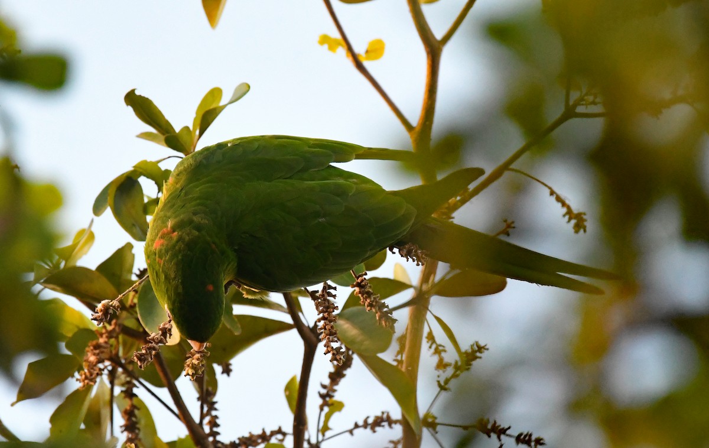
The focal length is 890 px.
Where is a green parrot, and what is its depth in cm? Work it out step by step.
Location: (304, 227)
Edges: (152, 224), (612, 277)
Size in pixels = √((612 - 152)² + (277 - 224)²) = 463 px
True size ≈ 27.7 cm
Distance = focal length × true size / size in pixels = 890 × 27.7 / 463 = 53.2 cm
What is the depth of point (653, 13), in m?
0.266
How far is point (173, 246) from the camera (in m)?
0.528
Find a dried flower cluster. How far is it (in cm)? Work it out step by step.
Location: (328, 322)
Edges: (322, 283), (337, 363)
Size in pixels = √((337 - 322)² + (363 - 283)²) = 81 px
True size ≈ 4.7 cm
Distance = focal length × true size / size in pixels = 890 × 4.7 / 81 = 51.6 cm
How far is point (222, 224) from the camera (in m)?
0.541
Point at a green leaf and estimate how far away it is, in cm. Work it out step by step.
Location: (245, 337)
Edges: (210, 351), (292, 324)
Size in pixels = √((292 - 210)² + (351 - 324)²) = 86 px
True size ≈ 5.8 cm
Distance = focal length × true size / size in pixels = 890 × 5.8 / 86 = 60.0 cm
